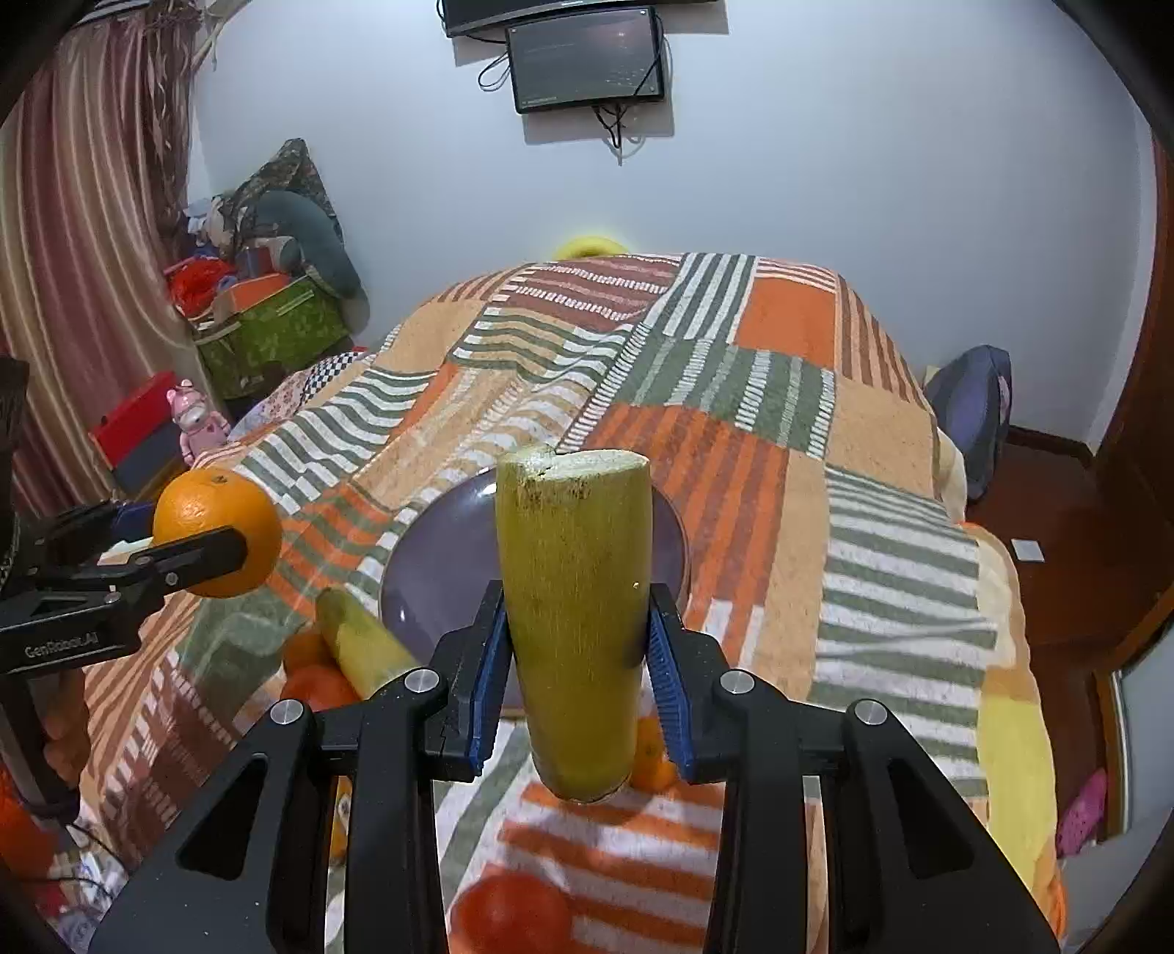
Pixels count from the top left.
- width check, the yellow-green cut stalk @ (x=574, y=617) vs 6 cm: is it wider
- no
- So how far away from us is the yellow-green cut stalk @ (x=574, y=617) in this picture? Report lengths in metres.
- The yellow-green cut stalk @ (x=574, y=617) sits about 0.096 m away.
